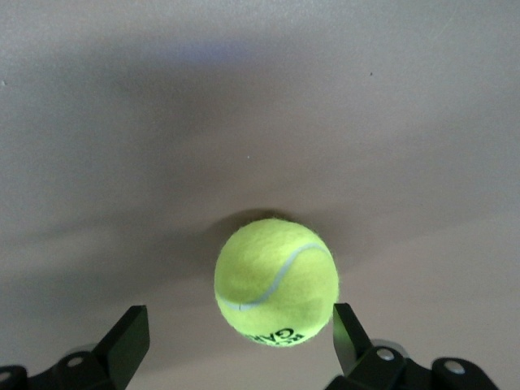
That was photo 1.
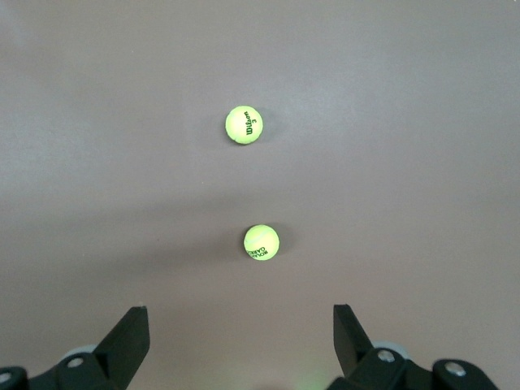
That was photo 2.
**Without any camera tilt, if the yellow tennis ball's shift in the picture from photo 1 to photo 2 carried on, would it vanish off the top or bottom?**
top

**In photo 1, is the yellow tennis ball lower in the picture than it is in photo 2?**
yes

